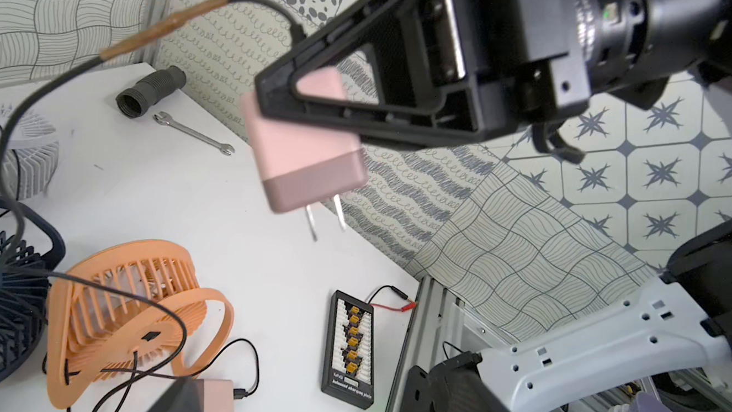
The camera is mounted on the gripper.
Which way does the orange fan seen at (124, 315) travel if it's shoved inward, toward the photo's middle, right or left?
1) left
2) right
2
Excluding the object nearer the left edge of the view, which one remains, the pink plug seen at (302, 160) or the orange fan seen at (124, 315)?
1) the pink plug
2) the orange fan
1
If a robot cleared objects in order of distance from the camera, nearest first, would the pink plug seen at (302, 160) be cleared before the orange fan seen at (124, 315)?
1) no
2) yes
2
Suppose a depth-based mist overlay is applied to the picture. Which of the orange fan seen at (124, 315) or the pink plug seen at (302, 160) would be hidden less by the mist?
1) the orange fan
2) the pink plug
2
